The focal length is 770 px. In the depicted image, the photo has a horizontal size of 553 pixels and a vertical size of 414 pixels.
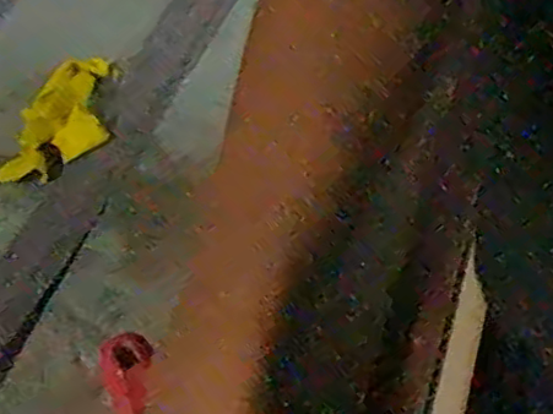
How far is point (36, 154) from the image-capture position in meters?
0.469

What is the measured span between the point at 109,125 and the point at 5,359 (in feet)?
0.527

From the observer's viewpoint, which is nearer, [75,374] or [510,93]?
[510,93]

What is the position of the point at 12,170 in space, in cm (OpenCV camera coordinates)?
(-15.8, -2.2, 46.4)

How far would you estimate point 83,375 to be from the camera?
387mm

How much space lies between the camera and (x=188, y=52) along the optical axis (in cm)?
54.0

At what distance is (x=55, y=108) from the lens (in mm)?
479

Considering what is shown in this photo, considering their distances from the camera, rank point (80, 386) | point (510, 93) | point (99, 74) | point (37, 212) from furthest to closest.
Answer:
point (99, 74) → point (37, 212) → point (80, 386) → point (510, 93)

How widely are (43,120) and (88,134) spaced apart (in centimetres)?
2.8

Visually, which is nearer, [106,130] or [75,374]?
[75,374]

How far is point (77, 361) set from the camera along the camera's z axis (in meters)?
0.390

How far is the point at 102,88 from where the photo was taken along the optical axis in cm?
49.9

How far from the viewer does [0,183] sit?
18.13 inches

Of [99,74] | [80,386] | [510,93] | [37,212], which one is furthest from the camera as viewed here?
[99,74]

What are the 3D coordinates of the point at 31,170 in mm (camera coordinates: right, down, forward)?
(-148, -22, 465)

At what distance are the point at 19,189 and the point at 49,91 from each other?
6.5 centimetres

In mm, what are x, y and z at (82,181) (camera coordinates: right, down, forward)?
(-116, -15, 463)

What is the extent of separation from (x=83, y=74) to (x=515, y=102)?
0.296 m

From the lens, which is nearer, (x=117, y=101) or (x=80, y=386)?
(x=80, y=386)

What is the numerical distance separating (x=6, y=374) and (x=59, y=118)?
0.166 metres

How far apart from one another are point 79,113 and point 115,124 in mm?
24

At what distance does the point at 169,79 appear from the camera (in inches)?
20.07

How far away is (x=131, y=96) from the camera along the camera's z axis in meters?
0.499
